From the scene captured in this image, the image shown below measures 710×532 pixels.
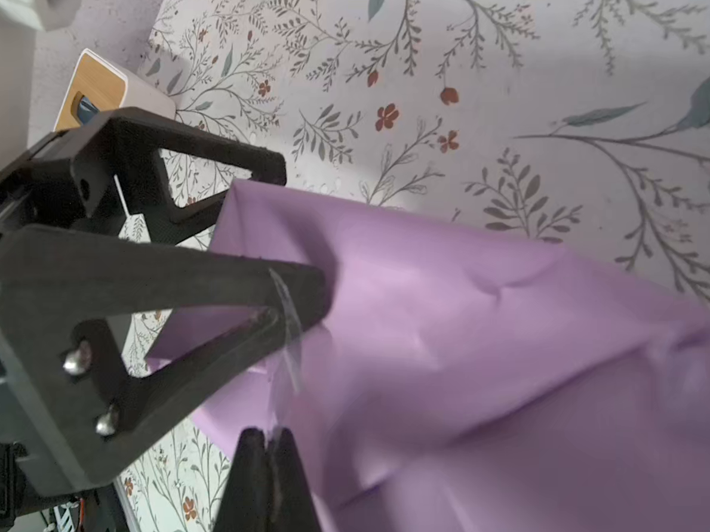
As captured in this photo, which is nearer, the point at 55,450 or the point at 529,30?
the point at 55,450

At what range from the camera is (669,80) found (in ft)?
0.640

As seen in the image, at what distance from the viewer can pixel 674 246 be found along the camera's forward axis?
7.50 inches

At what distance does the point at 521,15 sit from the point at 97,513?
0.498 metres

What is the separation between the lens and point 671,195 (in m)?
0.192

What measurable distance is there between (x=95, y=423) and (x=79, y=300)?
0.033 m

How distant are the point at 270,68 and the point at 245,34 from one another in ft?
0.199

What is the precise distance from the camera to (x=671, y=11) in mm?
197

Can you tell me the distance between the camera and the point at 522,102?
0.731 feet

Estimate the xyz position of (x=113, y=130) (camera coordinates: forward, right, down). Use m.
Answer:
(0.149, -0.103, -0.054)

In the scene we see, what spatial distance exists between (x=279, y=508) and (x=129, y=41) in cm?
61.3

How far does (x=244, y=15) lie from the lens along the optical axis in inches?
13.93

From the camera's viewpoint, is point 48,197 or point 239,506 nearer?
point 239,506

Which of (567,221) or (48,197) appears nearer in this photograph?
(48,197)

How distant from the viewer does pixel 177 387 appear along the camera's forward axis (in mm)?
103

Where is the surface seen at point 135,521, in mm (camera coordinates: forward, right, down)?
(345, -197, 214)

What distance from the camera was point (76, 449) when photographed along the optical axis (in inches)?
3.43
